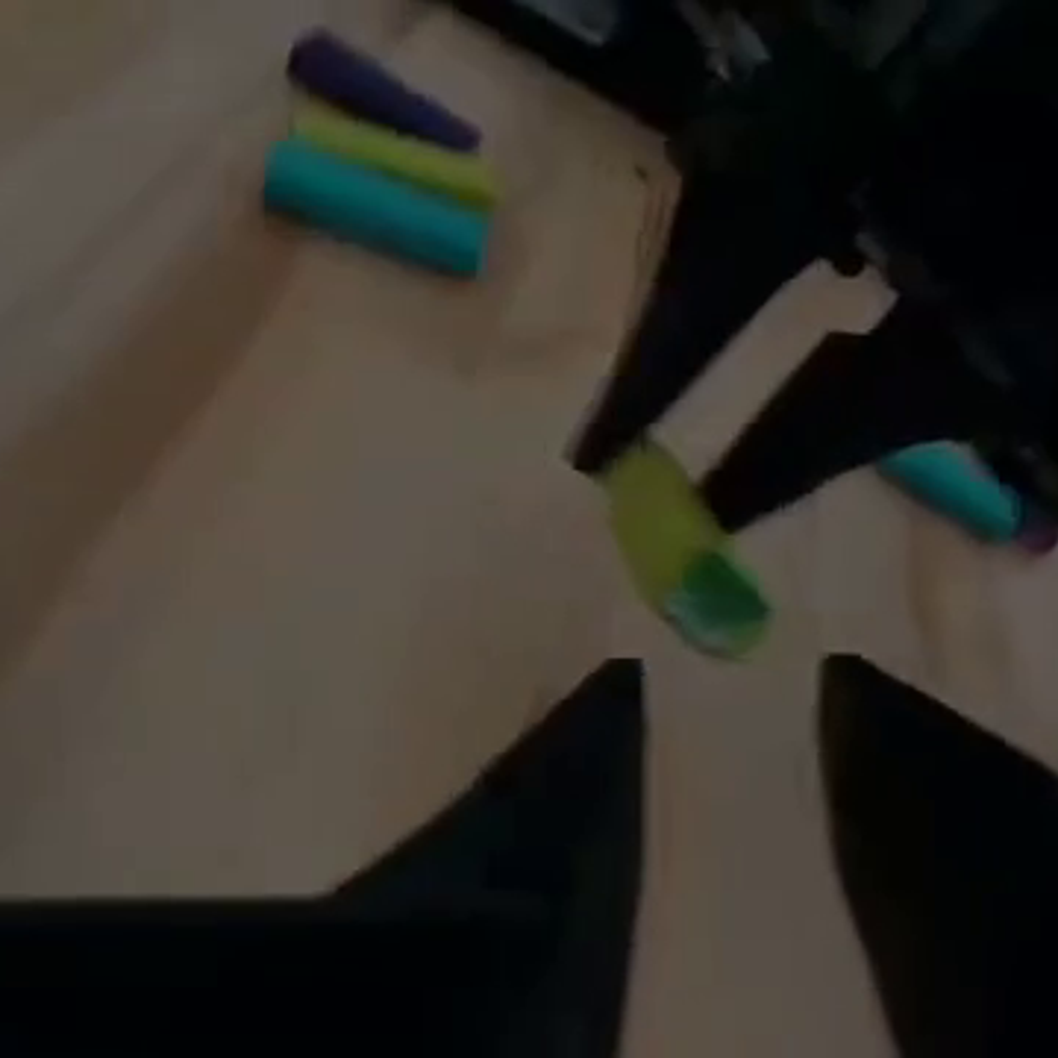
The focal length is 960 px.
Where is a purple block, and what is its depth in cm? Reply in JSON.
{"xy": [330, 69], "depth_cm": 37.0}
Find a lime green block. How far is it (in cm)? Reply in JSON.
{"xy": [695, 586], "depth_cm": 17.6}
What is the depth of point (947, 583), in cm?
38.9
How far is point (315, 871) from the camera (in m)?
0.201
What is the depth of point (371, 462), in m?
0.277
